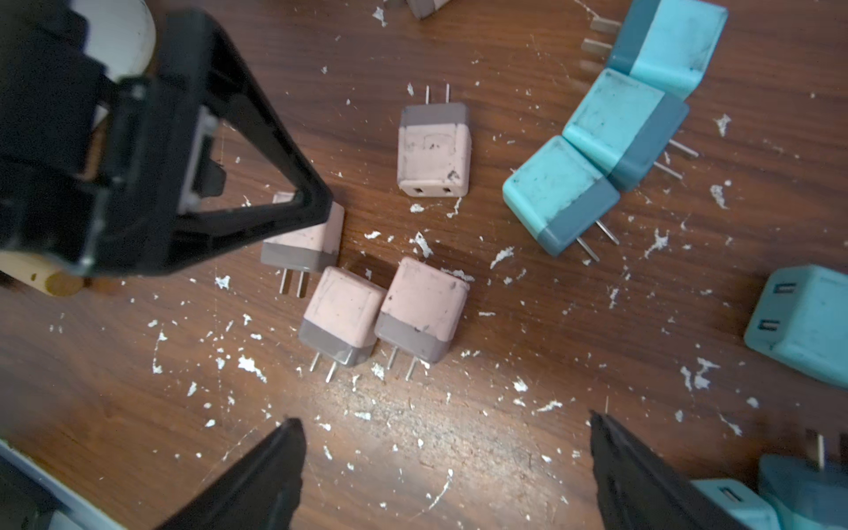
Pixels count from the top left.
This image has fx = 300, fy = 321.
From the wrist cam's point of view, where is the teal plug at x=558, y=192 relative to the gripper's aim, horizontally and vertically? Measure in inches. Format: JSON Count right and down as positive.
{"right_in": 2.4, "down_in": -2.0}
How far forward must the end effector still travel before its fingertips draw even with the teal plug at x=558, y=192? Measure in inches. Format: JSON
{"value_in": 3.6}
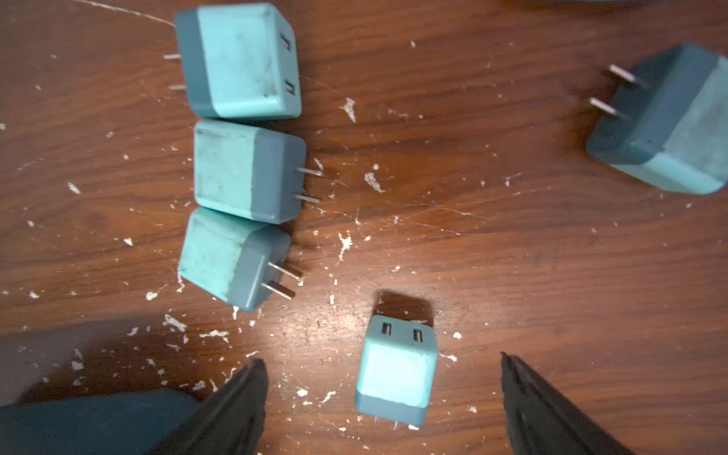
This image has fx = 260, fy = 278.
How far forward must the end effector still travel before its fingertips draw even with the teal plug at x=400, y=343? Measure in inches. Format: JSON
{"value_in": 1.3}
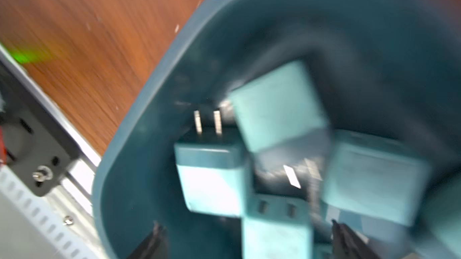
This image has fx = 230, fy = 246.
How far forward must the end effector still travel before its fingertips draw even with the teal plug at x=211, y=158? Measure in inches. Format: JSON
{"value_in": 1.4}
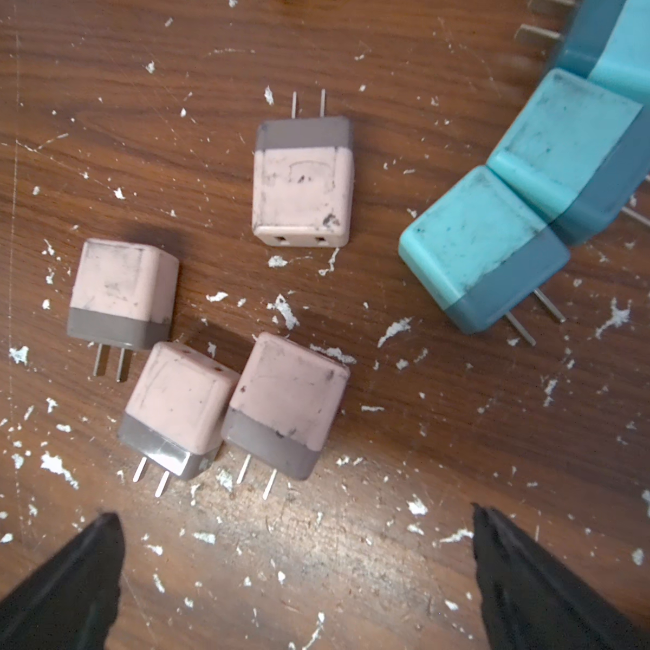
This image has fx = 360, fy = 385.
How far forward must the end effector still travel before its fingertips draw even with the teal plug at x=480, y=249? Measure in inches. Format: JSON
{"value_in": 2.7}
